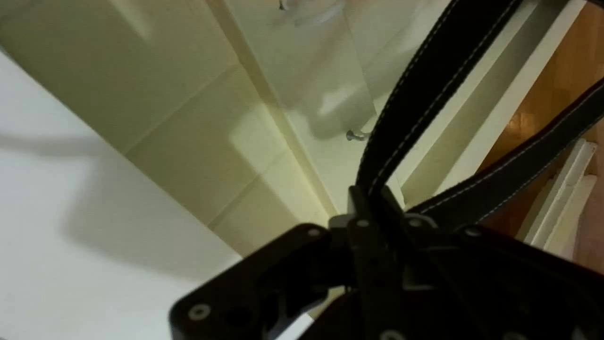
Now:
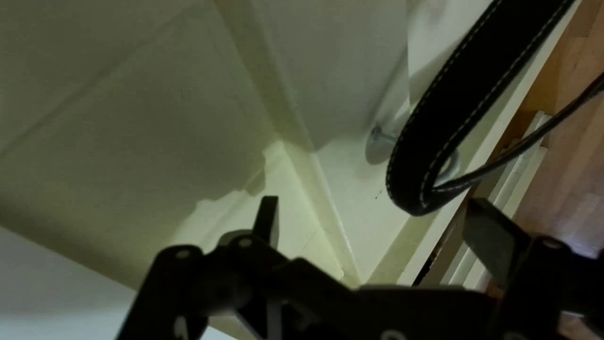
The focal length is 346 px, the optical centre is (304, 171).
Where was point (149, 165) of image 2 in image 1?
[209, 144]
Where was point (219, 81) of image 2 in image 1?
[244, 102]
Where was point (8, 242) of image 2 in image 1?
[148, 173]
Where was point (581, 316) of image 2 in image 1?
on the gripper
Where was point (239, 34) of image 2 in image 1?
[253, 77]
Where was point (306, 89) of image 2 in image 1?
[291, 103]
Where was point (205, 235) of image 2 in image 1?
[239, 193]
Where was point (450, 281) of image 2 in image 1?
hidden
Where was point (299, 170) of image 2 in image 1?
[297, 158]
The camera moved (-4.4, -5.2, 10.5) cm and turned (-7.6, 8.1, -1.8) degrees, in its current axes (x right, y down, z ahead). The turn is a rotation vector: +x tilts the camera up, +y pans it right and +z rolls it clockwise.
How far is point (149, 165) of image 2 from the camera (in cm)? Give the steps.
In image 1: (209, 144)
Lens distortion: small
Corrected for the turn = (209, 144) rotated by (7.6, -8.1, 1.8) degrees = (153, 90)
Shift in y = 90 - 165 = -75 px
Pixels from centre = 90 - 171 = -81 px
Depth = (focal length * move down - pixels from centre * move ahead) / shift = (346 * (-5.2) - (-81) * 10.5) / (-75) = (-1799.2 - (-850.5)) / (-75) = -948.7 / (-75) = 12.6 cm
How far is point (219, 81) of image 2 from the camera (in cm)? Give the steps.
In image 1: (244, 102)
Lens distortion: small
Corrected for the turn = (244, 102) rotated by (7.6, -8.1, 1.8) degrees = (192, 46)
Shift in y = 46 - 81 = -35 px
Pixels from centre = 46 - 171 = -125 px
Depth = (focal length * move down - pixels from centre * move ahead) / shift = (346 * (-5.2) - (-125) * 10.5) / (-35) = (-1799.2 - (-1312.5)) / (-35) = -486.7 / (-35) = 13.9 cm
